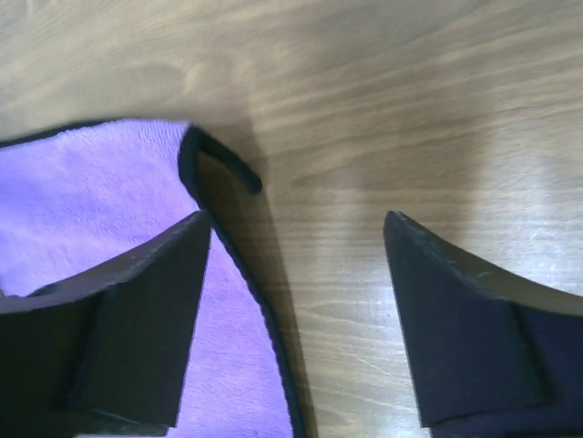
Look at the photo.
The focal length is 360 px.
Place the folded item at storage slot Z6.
- which one closer to camera, the cloth near (91, 201) or the spot at (238, 234)?
- the spot at (238, 234)
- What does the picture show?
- Two dark gripper fingers are above a wood-grain surface, with a purple cloth edged in black on the left.
- What's the z-distance of the spot at (326, 356) from the camera in mm? No need to be exact.
- 213 millimetres
- Give me the depth of the spot at (328, 399). Measure in mm. No need to be exact.
- 215 millimetres
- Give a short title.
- Gripper over a black-edged purple cloth
- Camera distance of the spot at (96, 391) in mm? No need to be exact.
- 70 millimetres
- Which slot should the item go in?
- It should go in slot Z6.
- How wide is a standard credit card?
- A standard credit card is about 85.6 mm wide along its long side.
